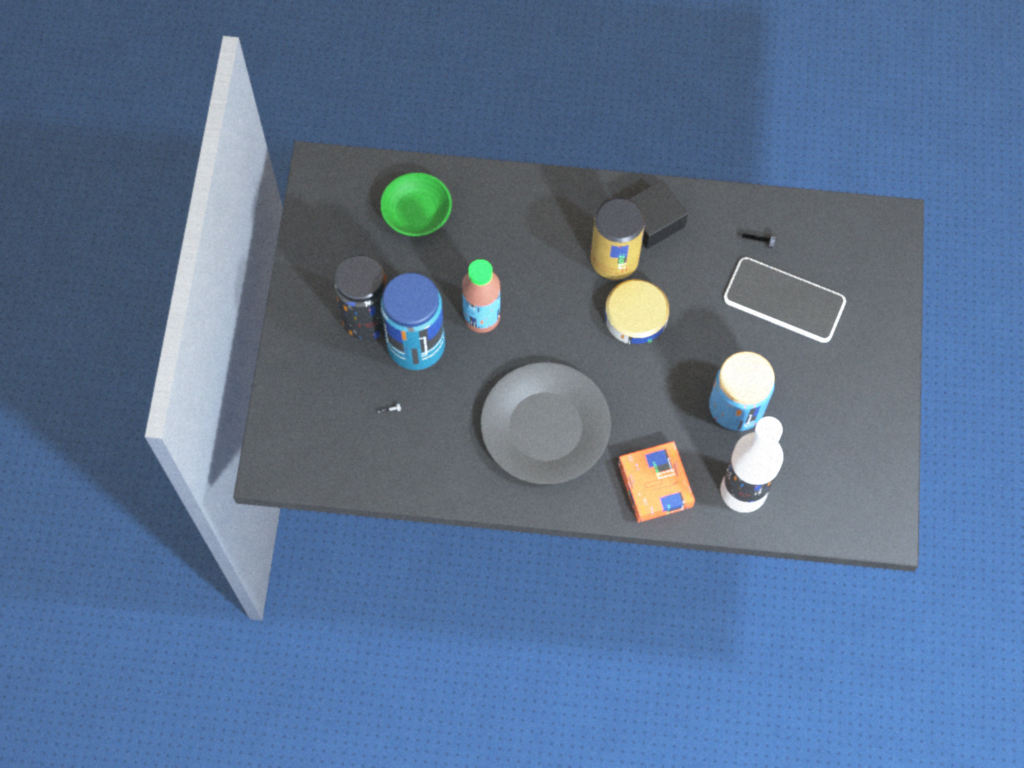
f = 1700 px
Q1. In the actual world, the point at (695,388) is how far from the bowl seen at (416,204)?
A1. 47 centimetres

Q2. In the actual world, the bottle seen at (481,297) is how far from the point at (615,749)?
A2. 91 centimetres

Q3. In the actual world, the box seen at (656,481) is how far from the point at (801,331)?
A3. 30 centimetres

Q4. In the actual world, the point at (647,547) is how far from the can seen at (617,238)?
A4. 80 centimetres

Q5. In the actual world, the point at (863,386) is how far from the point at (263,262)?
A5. 89 centimetres

